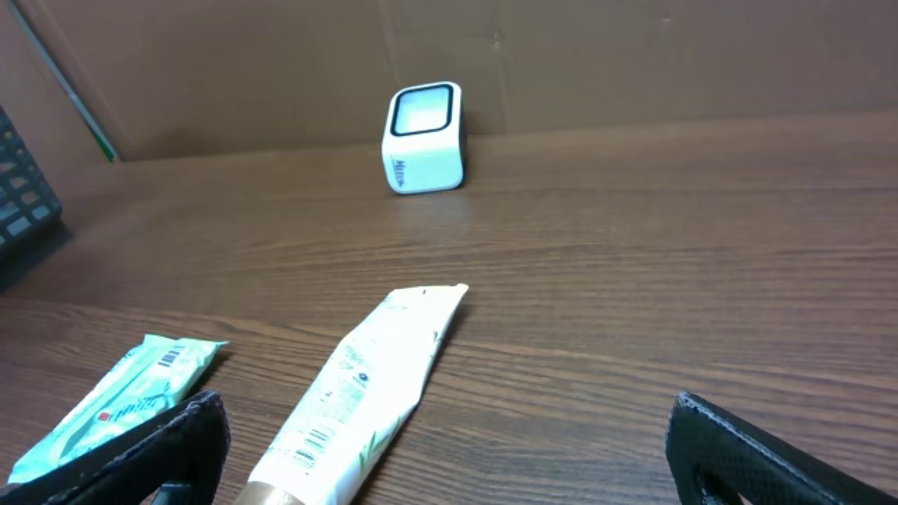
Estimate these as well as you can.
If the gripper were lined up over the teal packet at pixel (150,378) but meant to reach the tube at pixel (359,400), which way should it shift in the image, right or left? right
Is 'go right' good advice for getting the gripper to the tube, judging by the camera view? no
